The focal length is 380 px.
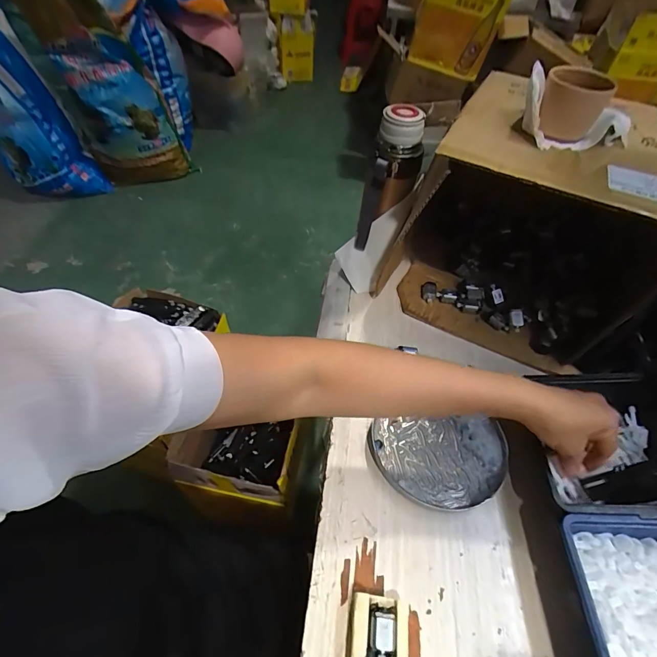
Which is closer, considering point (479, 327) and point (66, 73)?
point (479, 327)

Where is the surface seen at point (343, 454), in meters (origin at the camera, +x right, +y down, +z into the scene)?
(0.016, 0.137, 0.420)

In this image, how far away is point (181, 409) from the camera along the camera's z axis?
0.21 meters

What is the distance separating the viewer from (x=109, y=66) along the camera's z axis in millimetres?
1779

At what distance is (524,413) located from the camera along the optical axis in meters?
0.33

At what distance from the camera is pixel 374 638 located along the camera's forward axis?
0.989 ft

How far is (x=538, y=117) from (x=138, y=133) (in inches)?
77.69

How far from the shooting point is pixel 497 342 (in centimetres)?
53.7

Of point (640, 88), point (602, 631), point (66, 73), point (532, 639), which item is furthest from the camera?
point (66, 73)

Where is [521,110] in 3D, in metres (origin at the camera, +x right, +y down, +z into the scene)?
(0.224, -0.253, 0.446)

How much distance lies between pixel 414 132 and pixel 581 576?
18.65 inches

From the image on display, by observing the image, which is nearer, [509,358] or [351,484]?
[351,484]

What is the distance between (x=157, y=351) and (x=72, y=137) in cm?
223.9

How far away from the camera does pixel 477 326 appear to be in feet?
1.80

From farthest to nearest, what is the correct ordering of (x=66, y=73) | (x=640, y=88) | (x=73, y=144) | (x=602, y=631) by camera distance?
(x=73, y=144), (x=66, y=73), (x=640, y=88), (x=602, y=631)

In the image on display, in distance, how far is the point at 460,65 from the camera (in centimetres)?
156.1

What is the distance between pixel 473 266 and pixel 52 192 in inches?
86.24

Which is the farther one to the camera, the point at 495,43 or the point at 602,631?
the point at 495,43

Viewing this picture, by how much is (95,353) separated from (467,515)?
36.0 cm

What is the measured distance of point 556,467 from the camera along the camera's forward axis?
0.38 m

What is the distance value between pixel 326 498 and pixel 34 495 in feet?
0.90

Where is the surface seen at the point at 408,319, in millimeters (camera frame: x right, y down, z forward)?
(112, -13, 540)

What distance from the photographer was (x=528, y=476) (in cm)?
39.7
